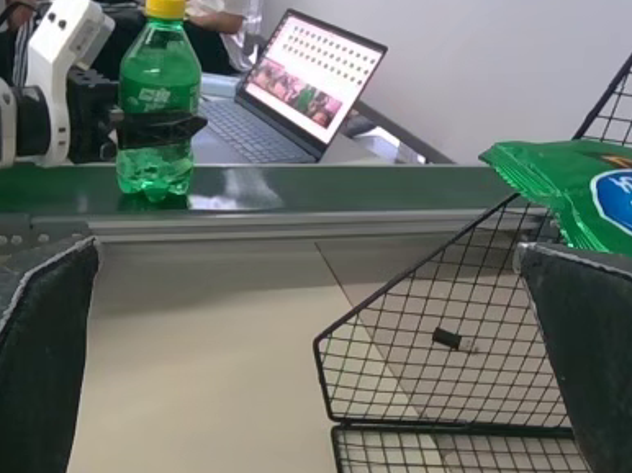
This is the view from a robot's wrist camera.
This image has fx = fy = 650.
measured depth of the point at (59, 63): 41 cm
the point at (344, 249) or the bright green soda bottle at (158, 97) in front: the bright green soda bottle at (158, 97)
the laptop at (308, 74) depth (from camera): 113 cm
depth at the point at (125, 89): 45 cm
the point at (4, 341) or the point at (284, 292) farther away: the point at (284, 292)
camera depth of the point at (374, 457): 40 cm
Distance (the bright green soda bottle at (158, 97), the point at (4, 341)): 41 cm
